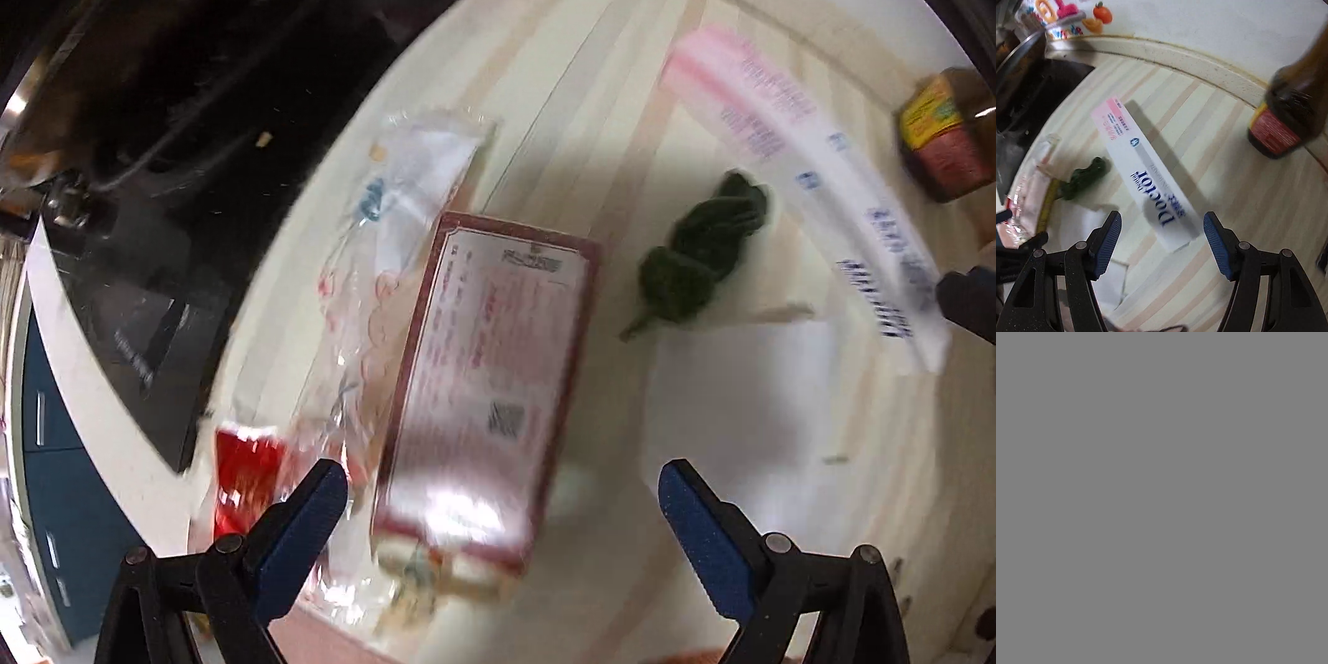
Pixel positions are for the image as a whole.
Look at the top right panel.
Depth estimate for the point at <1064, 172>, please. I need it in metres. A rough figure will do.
Roughly 0.21 m.
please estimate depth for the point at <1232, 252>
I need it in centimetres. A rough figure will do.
Roughly 6 cm.
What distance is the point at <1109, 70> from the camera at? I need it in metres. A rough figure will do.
Roughly 0.27 m.
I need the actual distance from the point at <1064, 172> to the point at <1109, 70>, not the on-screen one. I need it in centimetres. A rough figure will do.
Roughly 22 cm.
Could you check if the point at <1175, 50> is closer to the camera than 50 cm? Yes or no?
Yes.
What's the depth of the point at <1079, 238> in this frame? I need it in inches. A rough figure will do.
Roughly 7 in.
